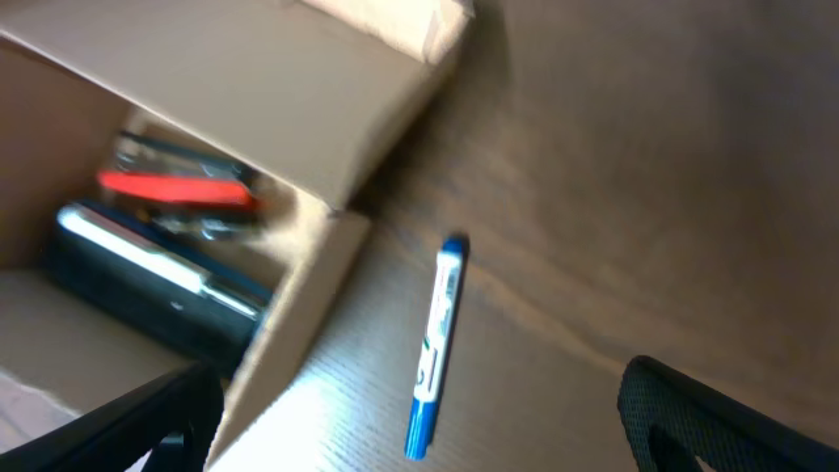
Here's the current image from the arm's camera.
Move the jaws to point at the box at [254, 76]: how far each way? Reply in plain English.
To line the gripper up with the box at [254, 76], it should move 8.5 cm to the left and 5.4 cm up.
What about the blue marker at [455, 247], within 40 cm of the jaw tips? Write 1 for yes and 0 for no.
1
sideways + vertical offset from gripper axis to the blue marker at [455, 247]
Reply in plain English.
The alignment correction needed for the blue marker at [455, 247] in the gripper's frame is 2.5 cm to the right and 5.2 cm down.
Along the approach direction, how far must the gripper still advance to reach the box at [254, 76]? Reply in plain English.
Depth-wise, along the approach, the box at [254, 76] lies in front of the fingers by 16.4 cm.
